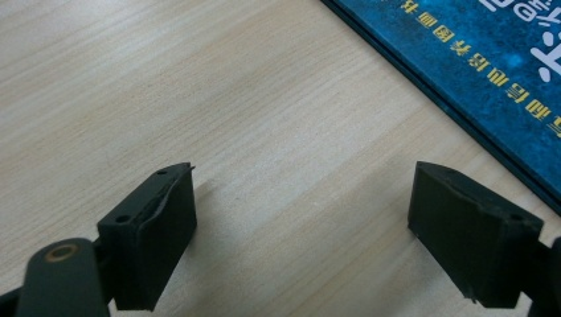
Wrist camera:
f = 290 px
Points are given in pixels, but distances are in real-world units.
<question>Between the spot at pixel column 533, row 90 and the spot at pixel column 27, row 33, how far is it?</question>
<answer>Roughly 23.4 cm.</answer>
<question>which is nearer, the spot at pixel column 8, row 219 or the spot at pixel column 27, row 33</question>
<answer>The spot at pixel column 8, row 219 is the nearer one.</answer>
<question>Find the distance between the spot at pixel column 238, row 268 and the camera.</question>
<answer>Around 10.2 cm.</answer>
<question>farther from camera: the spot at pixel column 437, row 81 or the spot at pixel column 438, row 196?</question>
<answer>The spot at pixel column 437, row 81 sits farther back.</answer>
